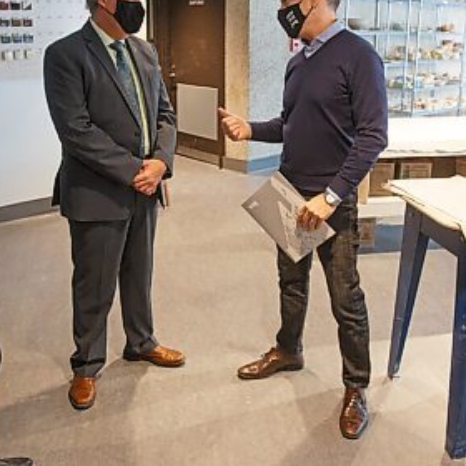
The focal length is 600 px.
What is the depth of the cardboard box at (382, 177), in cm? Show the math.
Edge pixels: (382, 159), (382, 196)
True size ≈ 23.4 cm
Apparent size = 196 - 159 = 37 px
Distance from the camera = focal length · true size / apparent size = 600 · 23.4 / 37 = 379.5 cm
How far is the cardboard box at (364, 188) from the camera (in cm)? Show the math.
Edge pixels: (366, 174), (365, 204)
True size ≈ 17.9 cm
Apparent size = √((366 - 365)² + (204 - 174)²) = 30 px
Distance from the camera = focal length · true size / apparent size = 600 · 17.9 / 30 = 358.0 cm
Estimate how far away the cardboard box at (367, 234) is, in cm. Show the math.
Edge pixels: (367, 218), (367, 248)
True size ≈ 19.6 cm
Apparent size = 248 - 218 = 30 px
Distance from the camera = focal length · true size / apparent size = 600 · 19.6 / 30 = 392.0 cm
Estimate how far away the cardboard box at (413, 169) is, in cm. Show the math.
Edge pixels: (399, 170), (432, 168)
True size ≈ 21.2 cm
Apparent size = √((432 - 399)² + (170 - 168)²) = 33 px
Distance from the camera = focal length · true size / apparent size = 600 · 21.2 / 33 = 385.5 cm
